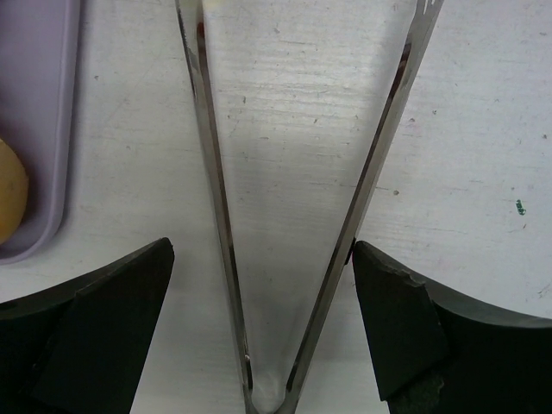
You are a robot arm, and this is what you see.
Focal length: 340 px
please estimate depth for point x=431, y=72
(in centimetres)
It's roughly 15.4 cm from the lens.
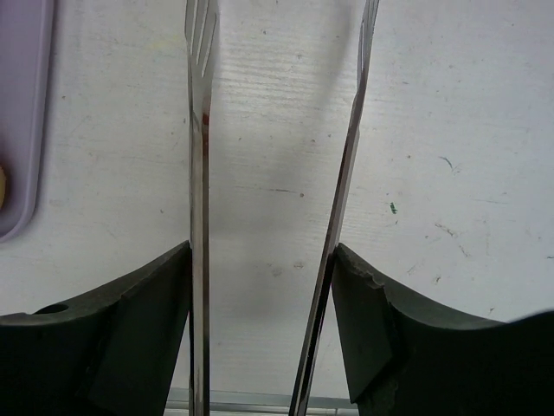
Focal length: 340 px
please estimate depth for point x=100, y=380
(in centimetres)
It's roughly 7.0 cm from the lens.
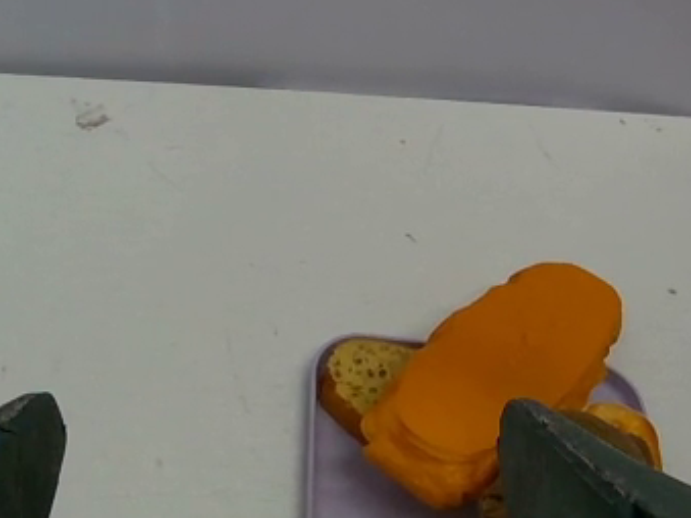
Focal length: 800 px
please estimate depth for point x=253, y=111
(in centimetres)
It's roughly 67.6 cm from the lens.
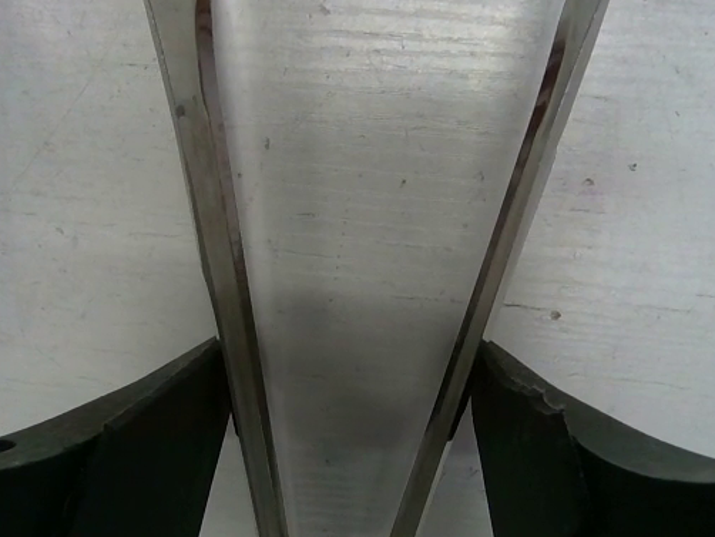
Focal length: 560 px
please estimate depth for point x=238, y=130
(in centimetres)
It's roughly 13.9 cm from the lens.
